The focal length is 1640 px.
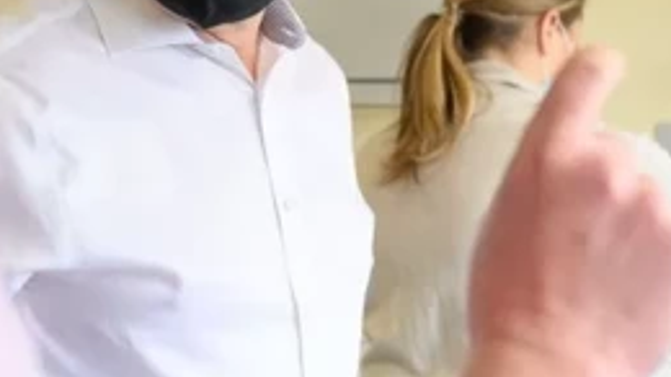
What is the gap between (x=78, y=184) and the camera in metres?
1.46

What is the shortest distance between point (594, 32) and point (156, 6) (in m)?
1.39

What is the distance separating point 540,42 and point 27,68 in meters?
1.06

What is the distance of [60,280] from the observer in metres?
1.44

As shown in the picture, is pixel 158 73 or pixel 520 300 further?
pixel 158 73

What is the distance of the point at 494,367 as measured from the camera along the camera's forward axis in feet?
2.25

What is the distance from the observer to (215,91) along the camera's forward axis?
162 cm

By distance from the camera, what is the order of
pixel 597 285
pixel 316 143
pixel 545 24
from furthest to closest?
pixel 545 24 → pixel 316 143 → pixel 597 285

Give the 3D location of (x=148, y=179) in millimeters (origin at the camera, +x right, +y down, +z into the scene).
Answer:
(-173, -8, 1514)

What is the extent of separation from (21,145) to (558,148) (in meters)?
0.83

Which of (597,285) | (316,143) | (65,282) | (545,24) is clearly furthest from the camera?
(545,24)

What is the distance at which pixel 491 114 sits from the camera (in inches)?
88.7

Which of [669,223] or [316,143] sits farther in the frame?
[316,143]

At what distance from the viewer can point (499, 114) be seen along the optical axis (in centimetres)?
225

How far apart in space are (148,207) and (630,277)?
854 millimetres

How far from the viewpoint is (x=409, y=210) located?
224 centimetres

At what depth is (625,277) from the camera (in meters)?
0.69

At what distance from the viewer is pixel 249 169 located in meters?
1.60

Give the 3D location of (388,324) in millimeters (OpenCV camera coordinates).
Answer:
(72, 184, 2240)

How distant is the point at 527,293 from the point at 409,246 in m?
1.54

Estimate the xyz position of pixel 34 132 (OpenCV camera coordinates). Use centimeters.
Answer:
(-27, -5, 145)

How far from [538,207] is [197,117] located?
3.03 ft

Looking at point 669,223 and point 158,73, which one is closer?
point 669,223
